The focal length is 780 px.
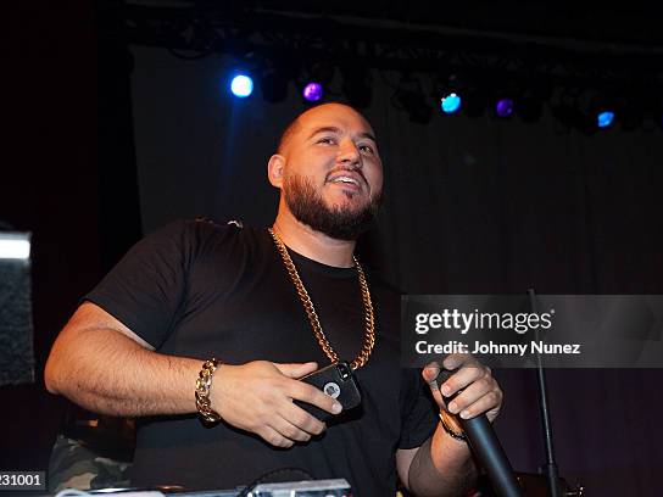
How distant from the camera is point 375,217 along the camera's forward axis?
1.83 metres

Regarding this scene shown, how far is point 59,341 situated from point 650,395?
458 centimetres

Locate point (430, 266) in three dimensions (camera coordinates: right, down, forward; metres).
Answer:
(0.62, 0.11, 4.93)

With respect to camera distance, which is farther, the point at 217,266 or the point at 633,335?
the point at 633,335

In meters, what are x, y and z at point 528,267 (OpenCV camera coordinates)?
(1.28, 0.12, 5.09)

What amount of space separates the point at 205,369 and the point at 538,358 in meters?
0.60

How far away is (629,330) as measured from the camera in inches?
182

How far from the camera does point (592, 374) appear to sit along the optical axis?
16.7 ft

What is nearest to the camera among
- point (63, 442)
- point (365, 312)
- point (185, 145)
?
point (365, 312)

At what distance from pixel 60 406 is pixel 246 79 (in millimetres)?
2303

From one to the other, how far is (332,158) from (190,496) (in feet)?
3.69

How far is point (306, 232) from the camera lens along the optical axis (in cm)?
180

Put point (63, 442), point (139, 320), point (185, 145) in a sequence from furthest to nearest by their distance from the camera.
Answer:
point (185, 145) → point (63, 442) → point (139, 320)

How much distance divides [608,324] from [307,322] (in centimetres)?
354

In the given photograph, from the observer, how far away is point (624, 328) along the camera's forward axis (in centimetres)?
466

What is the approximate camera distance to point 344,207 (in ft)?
5.71

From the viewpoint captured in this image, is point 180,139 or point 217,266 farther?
point 180,139

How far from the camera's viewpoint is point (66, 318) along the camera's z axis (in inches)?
113

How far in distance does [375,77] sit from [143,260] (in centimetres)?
370

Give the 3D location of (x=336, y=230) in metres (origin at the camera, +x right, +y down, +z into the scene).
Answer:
(0.01, -0.04, 1.77)

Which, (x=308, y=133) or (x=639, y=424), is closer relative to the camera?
(x=308, y=133)

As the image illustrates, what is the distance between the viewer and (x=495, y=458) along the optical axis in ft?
3.48

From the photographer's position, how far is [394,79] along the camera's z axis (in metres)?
5.02
